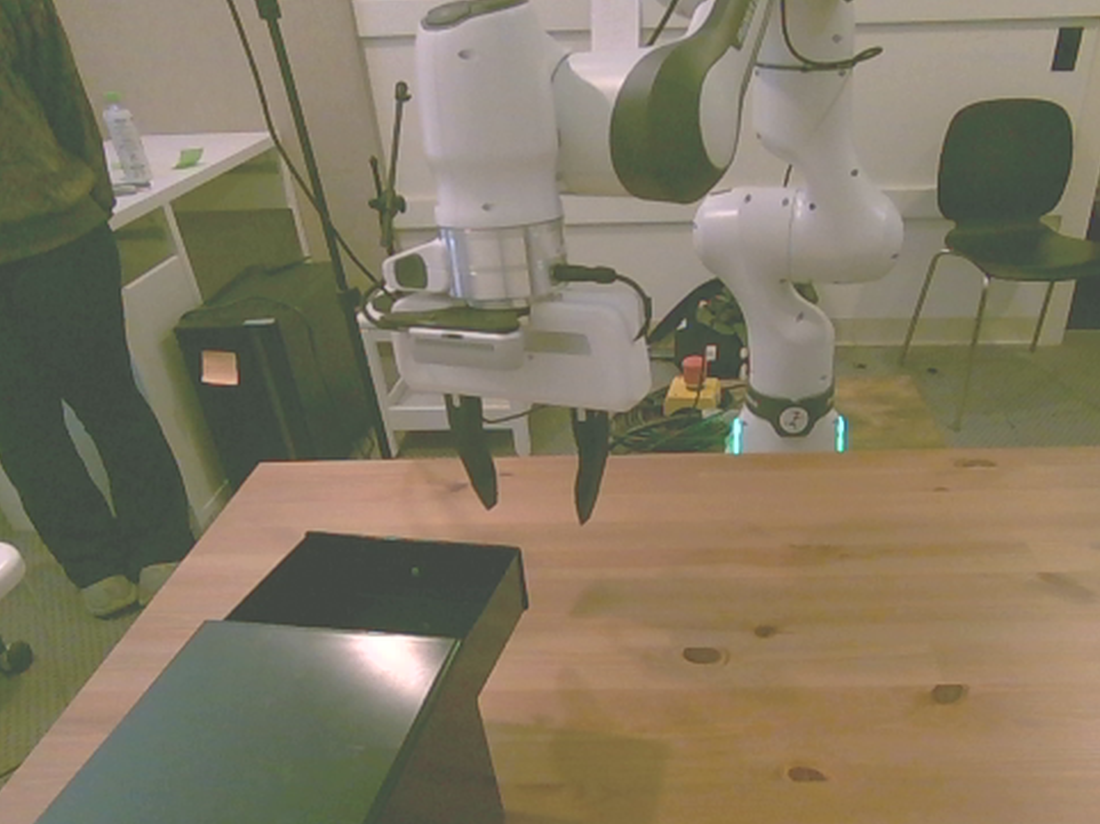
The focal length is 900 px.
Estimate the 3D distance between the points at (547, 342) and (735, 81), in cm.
21.1
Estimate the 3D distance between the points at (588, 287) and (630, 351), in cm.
5.1
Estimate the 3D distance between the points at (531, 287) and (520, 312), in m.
0.02
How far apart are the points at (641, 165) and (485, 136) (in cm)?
10.0
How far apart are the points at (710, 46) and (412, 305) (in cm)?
26.2
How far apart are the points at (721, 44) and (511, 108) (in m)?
0.15
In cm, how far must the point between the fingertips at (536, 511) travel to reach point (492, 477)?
4.6
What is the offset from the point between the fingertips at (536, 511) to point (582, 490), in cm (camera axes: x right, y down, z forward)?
3.9, -1.5, -4.1
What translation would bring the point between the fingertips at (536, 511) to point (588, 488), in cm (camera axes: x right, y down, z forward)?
4.4, -1.6, -3.9
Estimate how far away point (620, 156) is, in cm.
58.4
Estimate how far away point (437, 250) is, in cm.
59.1
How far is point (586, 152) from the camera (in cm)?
59.7
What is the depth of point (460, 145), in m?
0.55
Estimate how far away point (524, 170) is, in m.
0.56
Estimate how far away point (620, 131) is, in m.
0.57
